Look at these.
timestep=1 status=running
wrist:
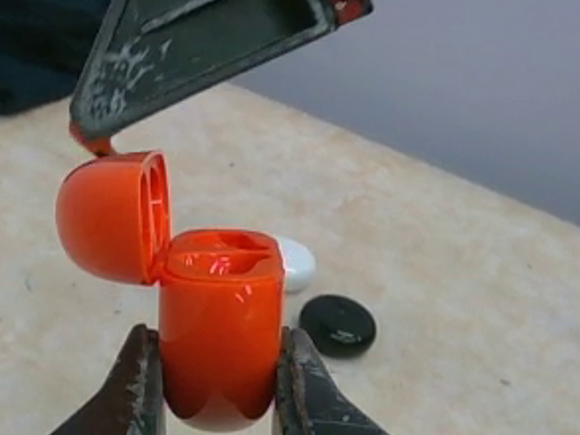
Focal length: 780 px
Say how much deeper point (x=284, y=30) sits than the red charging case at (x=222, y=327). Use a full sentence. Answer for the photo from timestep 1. The additional distance from the camera to point (x=284, y=30), beyond the red charging case at (x=222, y=327), is 11.7 cm.
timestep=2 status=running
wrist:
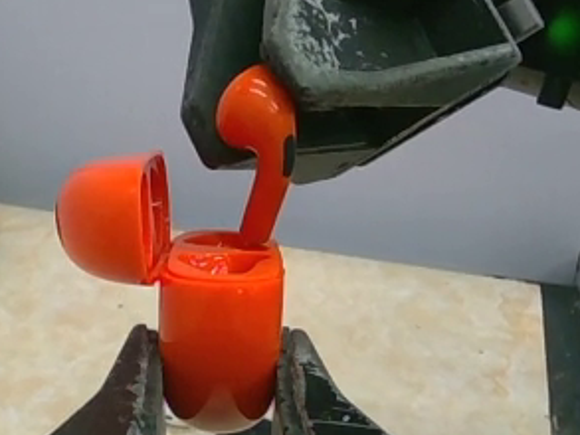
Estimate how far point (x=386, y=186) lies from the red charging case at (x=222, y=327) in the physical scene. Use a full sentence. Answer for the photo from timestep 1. The vector from the red charging case at (x=222, y=327) to point (x=386, y=186) has a length of 60.1 cm.
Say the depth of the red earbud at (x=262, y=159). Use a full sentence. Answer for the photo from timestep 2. The red earbud at (x=262, y=159) lies at roughly 13.2 cm from the camera.
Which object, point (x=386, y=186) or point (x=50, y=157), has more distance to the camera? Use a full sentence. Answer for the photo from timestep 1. Of the two, point (x=386, y=186) and point (x=50, y=157), the farther is point (x=386, y=186).
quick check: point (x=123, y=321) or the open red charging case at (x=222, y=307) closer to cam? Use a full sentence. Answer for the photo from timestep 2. Comparing how far point (x=123, y=321) and the open red charging case at (x=222, y=307) are from the camera, the nearer is the open red charging case at (x=222, y=307).
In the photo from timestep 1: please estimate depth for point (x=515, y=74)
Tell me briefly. Point (x=515, y=74) lies at roughly 78.0 cm from the camera.
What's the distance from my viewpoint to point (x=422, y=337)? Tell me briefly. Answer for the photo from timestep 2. Point (x=422, y=337) is at a depth of 65.7 cm.
